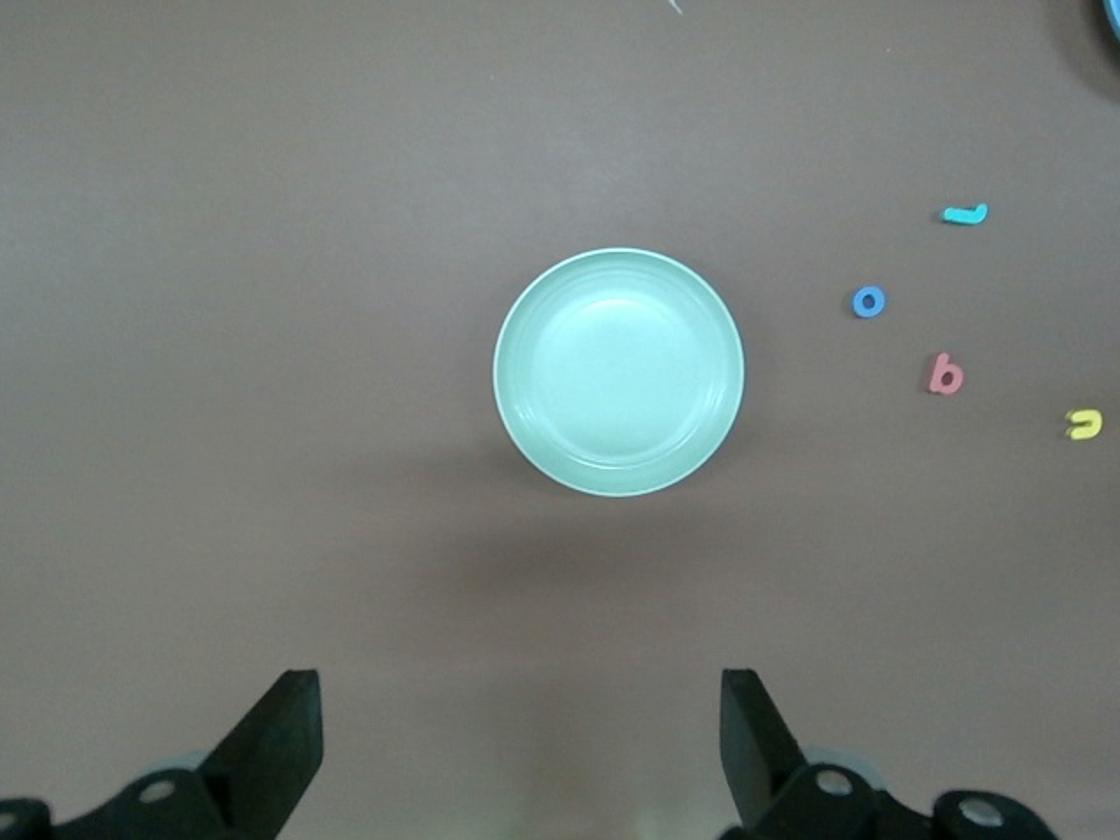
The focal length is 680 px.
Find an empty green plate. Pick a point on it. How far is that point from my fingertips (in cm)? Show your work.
Where the fingertips would meet: pixel (522, 683), depth ≈ 16.4 cm
Empty green plate: pixel (618, 371), depth ≈ 55.6 cm
Forward = object depth - fingertip depth = 55.6 - 16.4 = 39.2 cm
Right of the fingertips ≈ 5.4 cm
Down from the fingertips ≈ -10.8 cm
Total distance = sqrt(forward^2 + right^2 + down^2) = sqrt(39.2^2 + 5.4^2 + (-10.8)^2) = 41.0 cm
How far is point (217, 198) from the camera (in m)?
0.537
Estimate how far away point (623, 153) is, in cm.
52.8
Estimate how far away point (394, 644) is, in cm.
61.1
